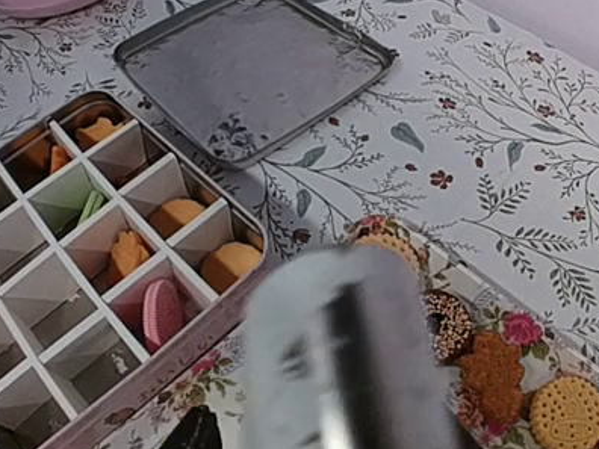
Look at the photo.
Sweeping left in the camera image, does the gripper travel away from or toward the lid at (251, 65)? toward
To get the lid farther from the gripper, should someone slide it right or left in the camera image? left
